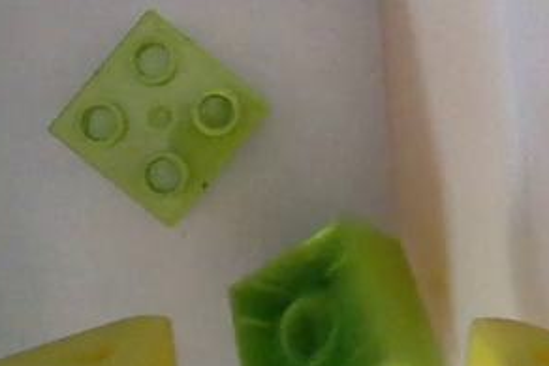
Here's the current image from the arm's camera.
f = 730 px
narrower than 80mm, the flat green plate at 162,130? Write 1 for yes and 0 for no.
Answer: 1
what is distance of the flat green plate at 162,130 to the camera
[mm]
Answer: Approx. 146mm.
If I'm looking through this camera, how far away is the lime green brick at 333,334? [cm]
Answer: Approx. 12.6cm.
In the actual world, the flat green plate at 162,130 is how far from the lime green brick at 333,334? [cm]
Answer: Approx. 5.2cm.
